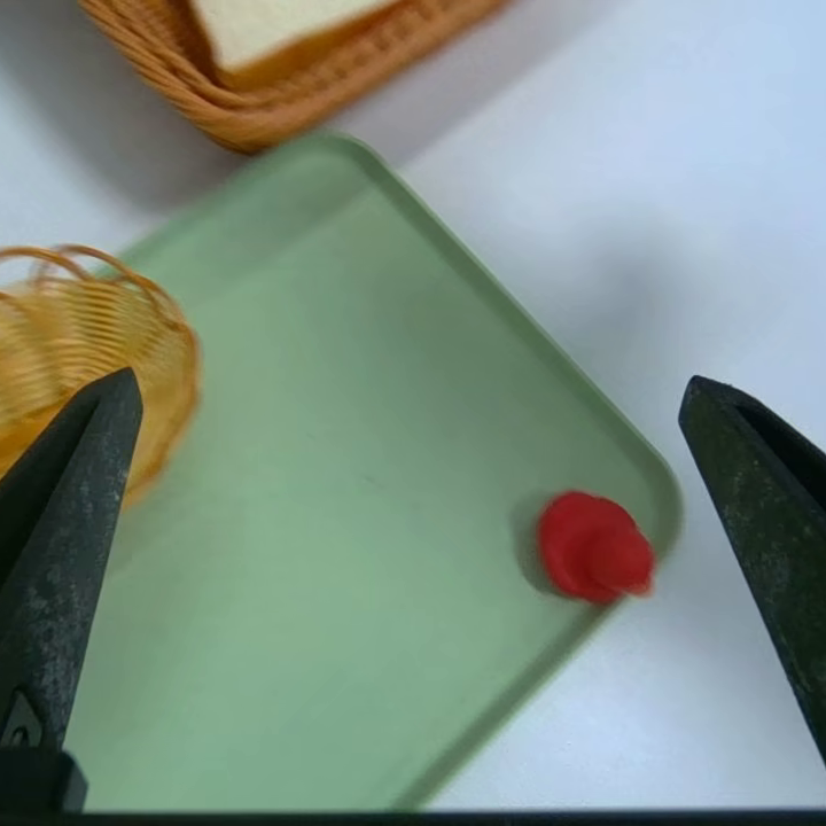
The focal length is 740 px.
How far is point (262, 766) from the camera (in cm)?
30.2
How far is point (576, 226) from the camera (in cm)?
38.6
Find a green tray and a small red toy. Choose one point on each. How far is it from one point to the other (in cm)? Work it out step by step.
Green tray: at (334, 626), depth ≈ 31.9 cm
Small red toy: at (594, 546), depth ≈ 30.8 cm
Difference in the image plane ≈ 11.5 cm
Depth difference = 31.9 − 30.8 = 1.1 cm
Straight-line distance = √(difference in the image plane² + depth difference²) = √(11.5² + 1.1²) = 11.6 cm
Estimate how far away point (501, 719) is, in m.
0.31
